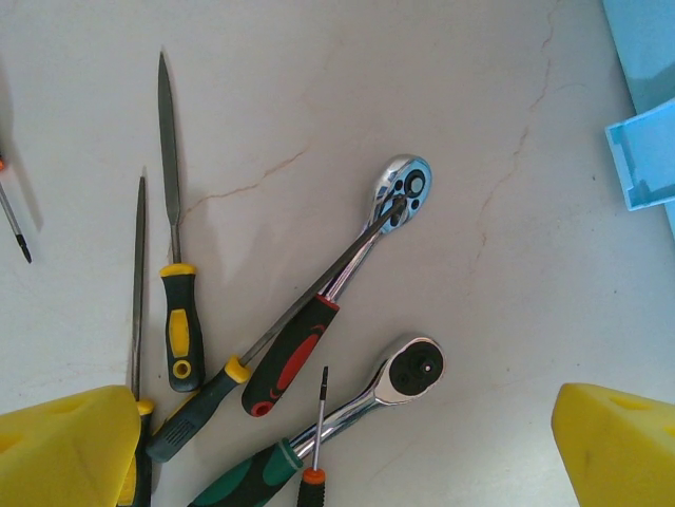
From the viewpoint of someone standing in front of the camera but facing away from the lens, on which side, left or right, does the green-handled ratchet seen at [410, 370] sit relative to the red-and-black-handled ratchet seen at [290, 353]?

right

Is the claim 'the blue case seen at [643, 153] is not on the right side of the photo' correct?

no

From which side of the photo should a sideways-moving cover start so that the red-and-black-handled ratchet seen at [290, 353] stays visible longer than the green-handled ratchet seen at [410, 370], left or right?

right

